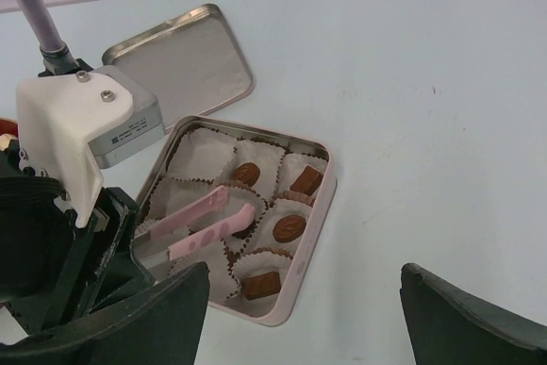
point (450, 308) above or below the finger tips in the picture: below
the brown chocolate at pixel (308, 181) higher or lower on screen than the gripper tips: higher
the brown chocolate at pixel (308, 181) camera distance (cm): 38.3
